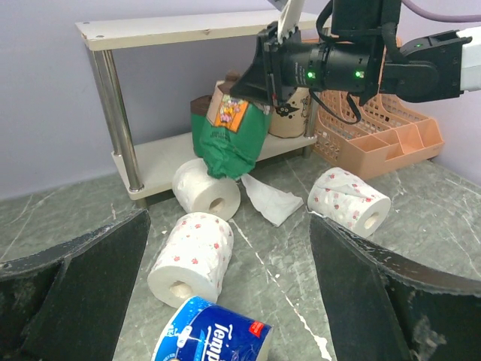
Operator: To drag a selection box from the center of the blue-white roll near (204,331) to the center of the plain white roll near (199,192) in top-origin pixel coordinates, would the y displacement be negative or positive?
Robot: negative
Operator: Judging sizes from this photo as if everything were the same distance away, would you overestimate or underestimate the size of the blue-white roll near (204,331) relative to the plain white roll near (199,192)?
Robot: overestimate
